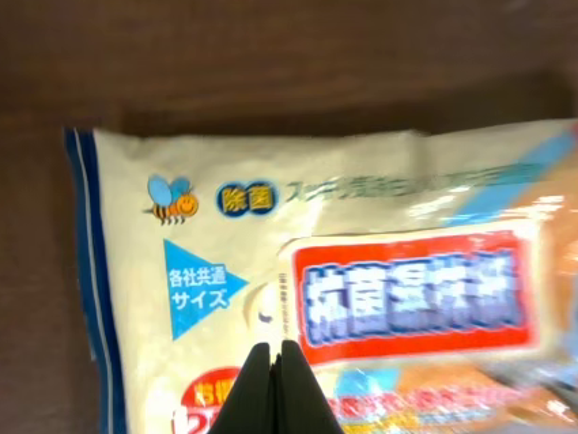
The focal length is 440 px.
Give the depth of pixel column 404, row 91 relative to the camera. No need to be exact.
roughly 19cm
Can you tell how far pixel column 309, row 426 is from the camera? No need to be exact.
roughly 6cm
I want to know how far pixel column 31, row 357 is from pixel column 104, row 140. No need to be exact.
roughly 9cm
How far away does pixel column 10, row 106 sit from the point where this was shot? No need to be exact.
roughly 16cm
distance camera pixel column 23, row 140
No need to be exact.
roughly 16cm
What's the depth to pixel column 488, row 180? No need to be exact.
roughly 16cm
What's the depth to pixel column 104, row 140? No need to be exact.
roughly 15cm
